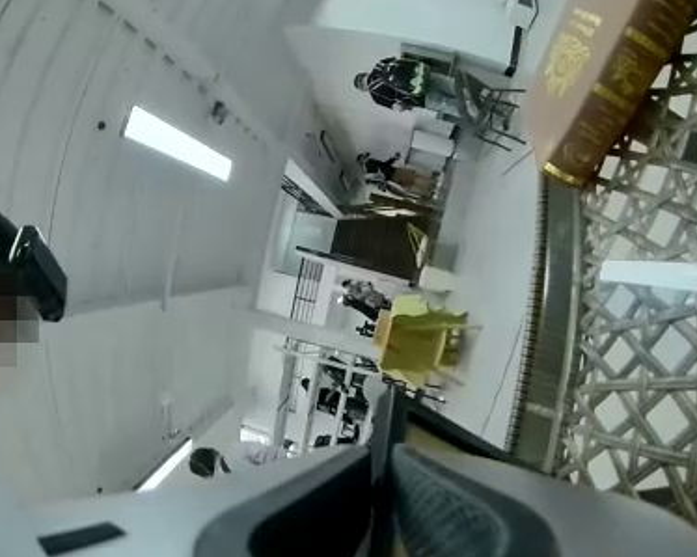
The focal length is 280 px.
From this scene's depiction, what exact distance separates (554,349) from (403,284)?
16.791 feet

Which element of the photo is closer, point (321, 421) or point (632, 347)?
point (632, 347)

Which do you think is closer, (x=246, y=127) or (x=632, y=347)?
(x=632, y=347)

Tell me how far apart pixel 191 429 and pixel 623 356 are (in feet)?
13.458

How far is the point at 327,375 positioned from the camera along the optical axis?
3.468 metres

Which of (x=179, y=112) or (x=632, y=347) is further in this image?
(x=179, y=112)

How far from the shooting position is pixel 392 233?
6.356m

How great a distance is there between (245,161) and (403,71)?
2046 mm

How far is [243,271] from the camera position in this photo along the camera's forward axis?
3.832 m

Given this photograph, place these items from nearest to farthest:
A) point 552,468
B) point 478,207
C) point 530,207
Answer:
point 552,468 < point 530,207 < point 478,207

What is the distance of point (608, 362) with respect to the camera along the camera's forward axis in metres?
0.139

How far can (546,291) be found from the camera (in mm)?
234

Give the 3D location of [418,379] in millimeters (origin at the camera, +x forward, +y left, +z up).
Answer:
(2083, -546, -794)

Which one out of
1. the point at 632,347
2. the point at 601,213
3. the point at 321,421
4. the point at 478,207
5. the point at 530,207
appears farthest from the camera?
the point at 321,421

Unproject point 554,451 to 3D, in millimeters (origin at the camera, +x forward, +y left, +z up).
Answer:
(157, -155, -131)

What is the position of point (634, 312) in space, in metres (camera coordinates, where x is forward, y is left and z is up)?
(0.127, -0.182, -0.017)

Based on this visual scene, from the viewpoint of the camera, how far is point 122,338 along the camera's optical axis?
202.3 centimetres

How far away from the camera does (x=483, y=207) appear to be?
8.841 ft

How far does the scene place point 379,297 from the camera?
4.359 metres

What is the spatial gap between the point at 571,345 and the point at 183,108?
2.989m

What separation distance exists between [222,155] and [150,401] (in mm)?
2455

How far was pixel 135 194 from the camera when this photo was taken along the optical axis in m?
1.953

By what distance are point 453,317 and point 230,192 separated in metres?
2.798
